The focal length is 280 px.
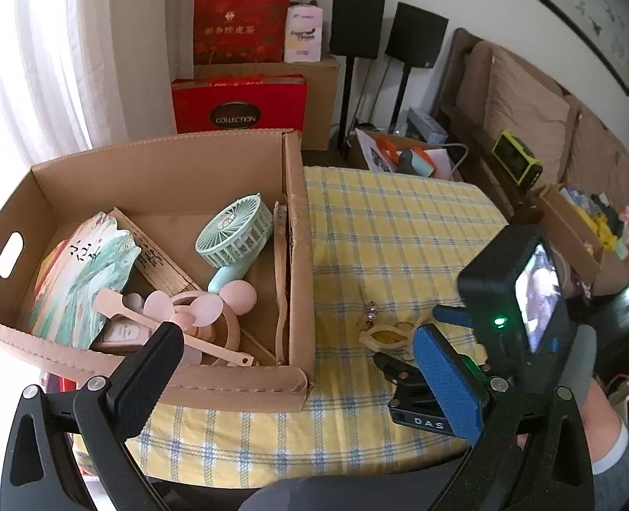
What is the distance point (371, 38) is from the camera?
60.5cm

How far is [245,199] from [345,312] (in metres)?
0.152

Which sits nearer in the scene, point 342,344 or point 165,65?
point 342,344

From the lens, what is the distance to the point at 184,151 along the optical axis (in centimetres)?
25.8

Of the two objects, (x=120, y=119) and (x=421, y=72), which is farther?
(x=421, y=72)

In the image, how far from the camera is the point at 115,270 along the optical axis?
22.5cm

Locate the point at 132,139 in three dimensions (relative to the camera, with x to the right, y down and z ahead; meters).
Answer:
(-0.263, -0.169, 0.311)

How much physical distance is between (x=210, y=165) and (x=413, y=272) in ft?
0.875

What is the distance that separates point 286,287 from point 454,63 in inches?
42.48

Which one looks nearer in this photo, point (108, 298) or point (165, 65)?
point (108, 298)

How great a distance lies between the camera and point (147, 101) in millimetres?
331

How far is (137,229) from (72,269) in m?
0.100

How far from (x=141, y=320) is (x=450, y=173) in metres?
0.853

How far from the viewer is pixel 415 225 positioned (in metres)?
0.369

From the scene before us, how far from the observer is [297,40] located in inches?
22.37

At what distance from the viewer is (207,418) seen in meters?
0.193

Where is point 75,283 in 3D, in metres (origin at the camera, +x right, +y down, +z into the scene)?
(-0.262, 0.034, 0.219)

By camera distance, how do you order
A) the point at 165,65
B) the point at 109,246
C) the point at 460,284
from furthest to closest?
the point at 165,65 > the point at 109,246 > the point at 460,284

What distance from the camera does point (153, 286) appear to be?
9.58 inches

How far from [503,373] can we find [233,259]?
0.230 metres

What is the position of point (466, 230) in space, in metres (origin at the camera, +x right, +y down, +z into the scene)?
(0.235, -0.036, 0.378)

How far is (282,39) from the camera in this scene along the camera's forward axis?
56.4cm

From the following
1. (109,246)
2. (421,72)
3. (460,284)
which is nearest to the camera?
(460,284)
